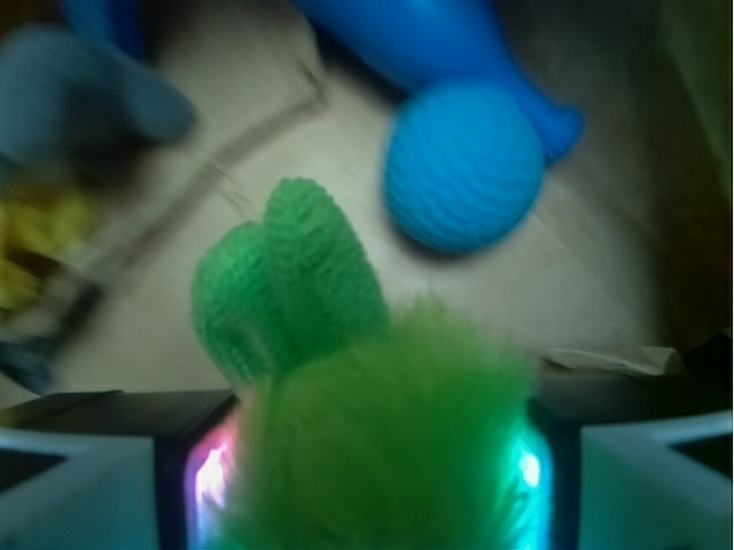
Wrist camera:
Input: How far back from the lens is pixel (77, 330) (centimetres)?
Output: 12.2 cm
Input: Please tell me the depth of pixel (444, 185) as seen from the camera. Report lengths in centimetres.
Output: 8.5 cm
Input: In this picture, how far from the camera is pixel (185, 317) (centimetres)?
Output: 12.1 cm
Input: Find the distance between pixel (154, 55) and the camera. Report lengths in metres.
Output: 0.118 m
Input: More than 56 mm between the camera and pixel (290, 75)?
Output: yes
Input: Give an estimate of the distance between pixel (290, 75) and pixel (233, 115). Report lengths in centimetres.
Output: 2.2 cm
